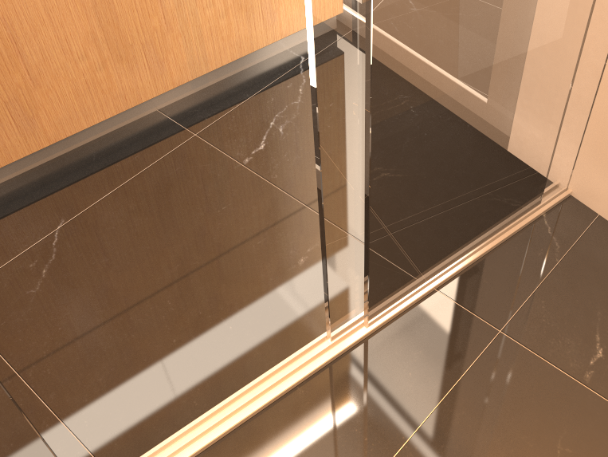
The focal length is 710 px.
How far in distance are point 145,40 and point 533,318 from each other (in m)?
1.60

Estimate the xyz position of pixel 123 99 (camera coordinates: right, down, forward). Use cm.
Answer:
(-66, -47, 258)

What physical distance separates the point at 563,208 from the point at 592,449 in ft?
2.72

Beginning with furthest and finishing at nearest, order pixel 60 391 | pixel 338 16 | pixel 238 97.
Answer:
pixel 238 97 > pixel 60 391 > pixel 338 16

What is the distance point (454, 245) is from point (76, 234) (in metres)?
1.24

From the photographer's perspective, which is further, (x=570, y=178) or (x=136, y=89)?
(x=136, y=89)

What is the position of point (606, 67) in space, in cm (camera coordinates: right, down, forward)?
(86, -46, 197)

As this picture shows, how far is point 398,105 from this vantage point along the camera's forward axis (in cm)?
148

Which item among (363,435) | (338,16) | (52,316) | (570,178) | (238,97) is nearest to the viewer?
(338,16)

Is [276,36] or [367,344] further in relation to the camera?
[276,36]

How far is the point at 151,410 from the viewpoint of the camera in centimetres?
193

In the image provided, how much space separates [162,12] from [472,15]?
1352 mm

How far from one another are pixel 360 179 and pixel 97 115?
1.32m

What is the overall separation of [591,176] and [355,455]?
116 cm

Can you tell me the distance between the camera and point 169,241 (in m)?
2.32

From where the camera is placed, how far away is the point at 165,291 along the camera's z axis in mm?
2191

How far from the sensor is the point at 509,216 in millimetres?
2181

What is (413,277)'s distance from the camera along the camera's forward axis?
202cm

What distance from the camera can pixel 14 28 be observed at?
2.18 meters

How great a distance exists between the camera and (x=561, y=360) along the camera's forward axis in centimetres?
195

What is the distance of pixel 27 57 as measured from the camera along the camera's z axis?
227cm

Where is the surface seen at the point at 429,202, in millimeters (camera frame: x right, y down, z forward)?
(325, -68, 1817)

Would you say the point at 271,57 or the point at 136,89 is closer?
the point at 136,89
